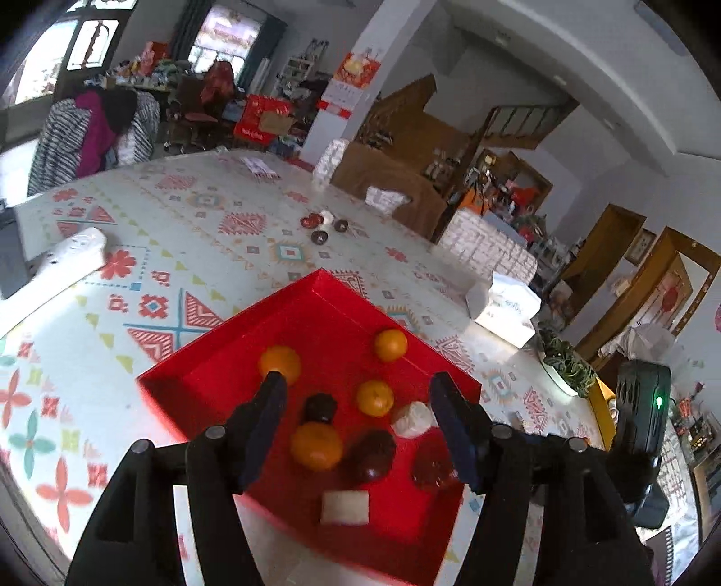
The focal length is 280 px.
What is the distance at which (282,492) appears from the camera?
0.500 ft

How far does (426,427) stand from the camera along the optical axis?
0.719ft

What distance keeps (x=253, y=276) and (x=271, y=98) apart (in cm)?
269.1

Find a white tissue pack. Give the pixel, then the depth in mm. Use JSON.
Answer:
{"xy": [505, 311], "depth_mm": 465}

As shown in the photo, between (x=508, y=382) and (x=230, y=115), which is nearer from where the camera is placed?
(x=508, y=382)

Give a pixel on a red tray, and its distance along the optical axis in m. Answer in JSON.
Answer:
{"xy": [216, 361], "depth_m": 0.205}

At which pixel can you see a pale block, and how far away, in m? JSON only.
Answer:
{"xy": [345, 507], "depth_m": 0.139}

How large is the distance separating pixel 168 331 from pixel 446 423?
0.23m

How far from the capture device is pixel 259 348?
23.8cm

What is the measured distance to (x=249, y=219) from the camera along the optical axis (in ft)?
1.32

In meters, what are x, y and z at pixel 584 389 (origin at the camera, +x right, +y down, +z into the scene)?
(0.505, 0.193, 0.447)

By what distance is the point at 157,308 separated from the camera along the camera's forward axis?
0.21 meters

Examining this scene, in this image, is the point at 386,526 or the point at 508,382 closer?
the point at 386,526

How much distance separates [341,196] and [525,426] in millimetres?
667

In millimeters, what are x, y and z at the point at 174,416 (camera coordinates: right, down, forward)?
(-131, 80, 153)

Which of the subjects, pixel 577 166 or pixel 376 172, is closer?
pixel 376 172

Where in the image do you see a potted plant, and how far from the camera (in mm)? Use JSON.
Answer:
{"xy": [566, 365], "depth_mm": 483}

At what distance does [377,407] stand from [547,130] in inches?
212.91

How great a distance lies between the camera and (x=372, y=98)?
7.192 ft

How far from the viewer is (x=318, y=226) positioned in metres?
0.49

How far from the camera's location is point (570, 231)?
349.3 centimetres
